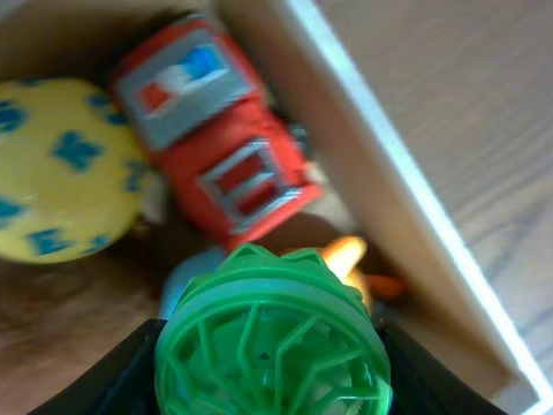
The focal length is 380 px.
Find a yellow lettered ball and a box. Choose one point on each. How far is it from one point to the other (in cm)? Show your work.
Yellow lettered ball: at (42, 160), depth ≈ 10.7 cm
Box: at (61, 35), depth ≈ 12.6 cm
Offset in the image plane ≈ 4.5 cm
Depth offset = 12.6 − 10.7 = 1.9 cm
Total distance = √(offset in the image plane² + depth offset²) = √(4.5² + 1.9²) = 4.9 cm
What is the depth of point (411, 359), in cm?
7.2
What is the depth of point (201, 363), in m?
0.08
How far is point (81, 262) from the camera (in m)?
0.14
